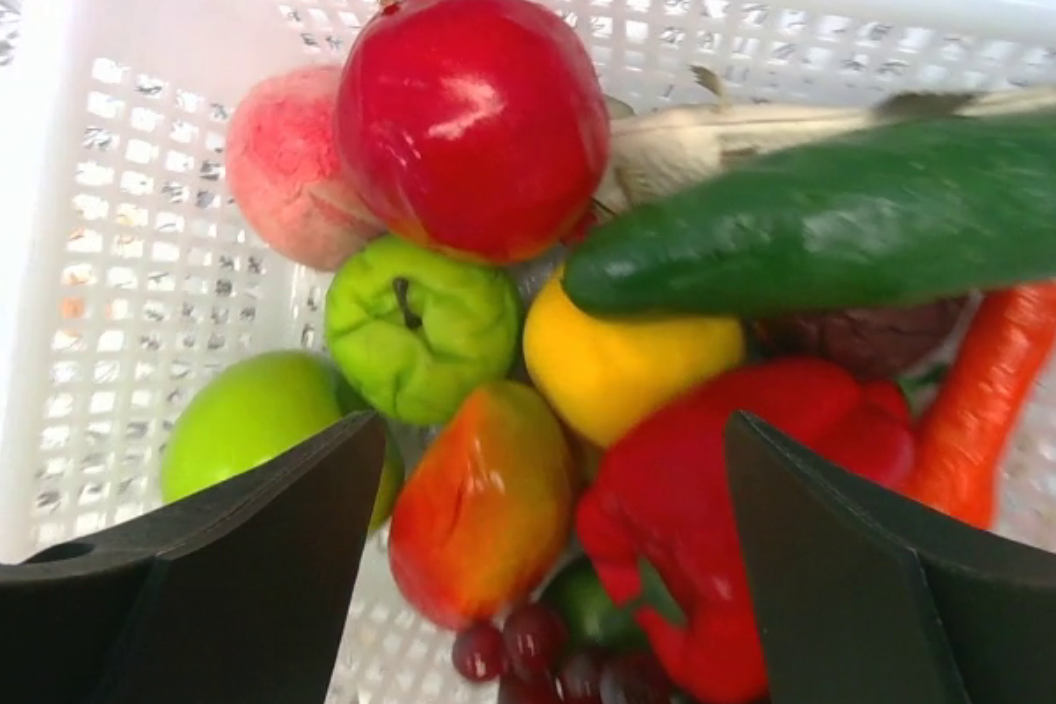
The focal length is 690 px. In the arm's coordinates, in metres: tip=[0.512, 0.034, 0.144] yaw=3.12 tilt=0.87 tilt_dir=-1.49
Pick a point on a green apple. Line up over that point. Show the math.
Green apple: at (277, 398)
Going straight down, the gripper lands at: (576, 402)
Error right in the image ≈ -0.096 m
Error up in the image ≈ -0.001 m
Image right, in the arm's axes = (cos(yaw), sin(yaw)) = (cos(3.12), sin(3.12)) = (-1.000, 0.022)
Image up, in the arm's axes = (-sin(yaw), cos(yaw)) = (-0.022, -1.000)
Move = error right * image right + error up * image up = -0.096 * (-1.000, 0.022) + (-0.001) * (-0.022, -1.000) = (0.096, -0.001) m
Goal = tip + move = (0.512, 0.034) + (0.096, -0.001) = (0.608, 0.033) m
Distance to move = sqrt(0.096^2 + (-0.001)^2) = 0.096 m
Lined up to begin with (within 0.02 m)? 0.096 >= 0.02, so no
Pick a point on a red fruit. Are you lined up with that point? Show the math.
Red fruit: at (472, 125)
Going straight down, the gripper lands at: (576, 402)
Error right in the image ≈ -0.022 m
Error up in the image ≈ 0.071 m
Image right, in the arm's axes = (cos(yaw), sin(yaw)) = (cos(3.12), sin(3.12)) = (-1.000, 0.022)
Image up, in the arm's axes = (-sin(yaw), cos(yaw)) = (-0.022, -1.000)
Move = error right * image right + error up * image up = -0.022 * (-1.000, 0.022) + 0.071 * (-0.022, -1.000) = (0.020, -0.071) m
Goal = tip + move = (0.512, 0.034) + (0.020, -0.071) = (0.532, -0.037) m
Distance to move = sqrt(0.020^2 + (-0.071)^2) = 0.074 m
Lined up (within 0.02 m)? 0.074 >= 0.02, so no
